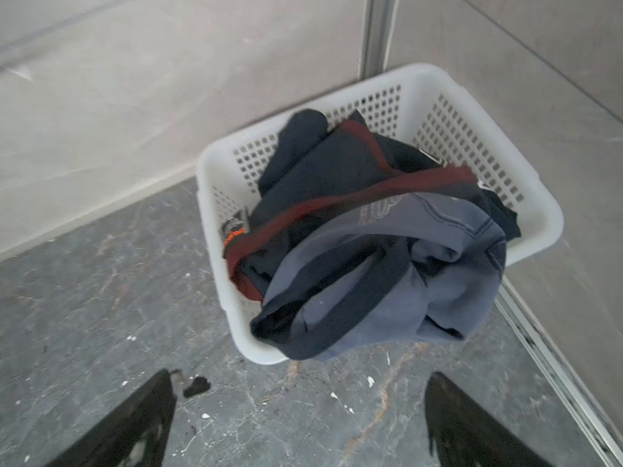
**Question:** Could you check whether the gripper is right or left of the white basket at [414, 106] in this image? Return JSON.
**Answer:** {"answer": "left"}

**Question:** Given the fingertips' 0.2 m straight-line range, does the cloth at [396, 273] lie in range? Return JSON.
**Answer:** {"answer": true}

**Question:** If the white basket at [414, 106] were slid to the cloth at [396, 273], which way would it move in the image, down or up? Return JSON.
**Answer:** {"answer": "down"}

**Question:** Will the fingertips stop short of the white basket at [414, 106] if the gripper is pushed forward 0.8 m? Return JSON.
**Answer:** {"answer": false}

